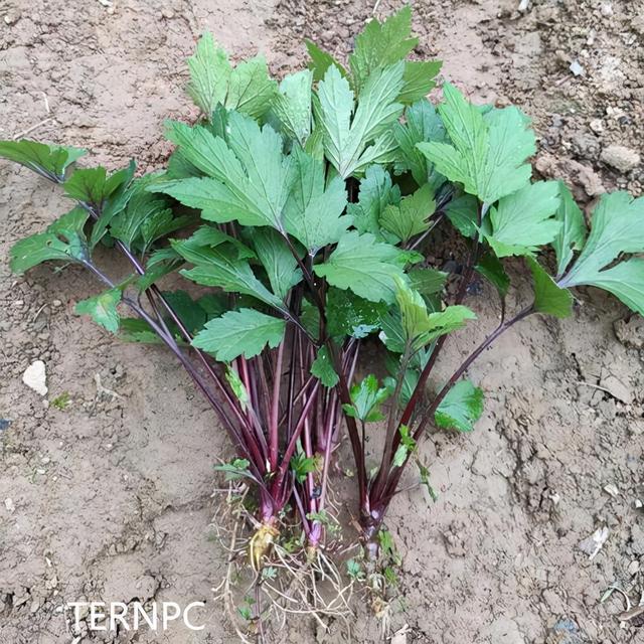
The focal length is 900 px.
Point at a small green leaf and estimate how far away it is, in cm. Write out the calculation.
Position in the image: (482, 147)
Edge pixels: (439, 109), (524, 184)
Size in the image = sqrt((524 - 439)^2 + (184 - 109)^2) = 113 px
True size ≈ 5.9 cm
Distance = focal length * true size / size in the image = 900 * 5.9 / 113 = 47.0 cm
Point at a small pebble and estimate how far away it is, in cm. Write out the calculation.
Position in the image: (620, 157)
Edge pixels: (602, 153), (639, 162)
Size in the image = sqrt((639 - 602)^2 + (162 - 153)^2) = 38 px
True size ≈ 2.2 cm
Distance = focal length * true size / size in the image = 900 * 2.2 / 38 = 52.1 cm
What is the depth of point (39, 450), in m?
0.521
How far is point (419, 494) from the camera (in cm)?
52.2
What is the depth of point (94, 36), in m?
0.566
